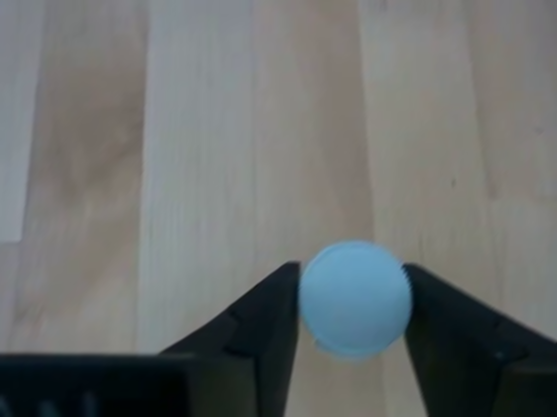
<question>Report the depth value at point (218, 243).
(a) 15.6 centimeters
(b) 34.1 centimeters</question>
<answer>a</answer>
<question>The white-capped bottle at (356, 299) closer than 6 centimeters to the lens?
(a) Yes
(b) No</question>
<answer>b</answer>
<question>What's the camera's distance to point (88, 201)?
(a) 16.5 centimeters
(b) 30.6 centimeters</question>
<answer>a</answer>
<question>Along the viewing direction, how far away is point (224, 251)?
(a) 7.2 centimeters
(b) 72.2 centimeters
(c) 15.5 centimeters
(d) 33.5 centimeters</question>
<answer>c</answer>
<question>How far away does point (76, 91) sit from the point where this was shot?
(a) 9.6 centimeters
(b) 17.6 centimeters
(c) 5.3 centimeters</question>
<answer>b</answer>
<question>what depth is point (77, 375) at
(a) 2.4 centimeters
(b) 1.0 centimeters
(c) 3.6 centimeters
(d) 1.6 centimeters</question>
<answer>c</answer>
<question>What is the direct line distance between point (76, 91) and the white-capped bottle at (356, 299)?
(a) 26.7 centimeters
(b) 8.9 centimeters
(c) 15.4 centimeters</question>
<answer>c</answer>
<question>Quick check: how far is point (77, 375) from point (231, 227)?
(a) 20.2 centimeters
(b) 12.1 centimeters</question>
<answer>b</answer>
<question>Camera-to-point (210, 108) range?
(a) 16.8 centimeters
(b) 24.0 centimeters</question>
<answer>a</answer>
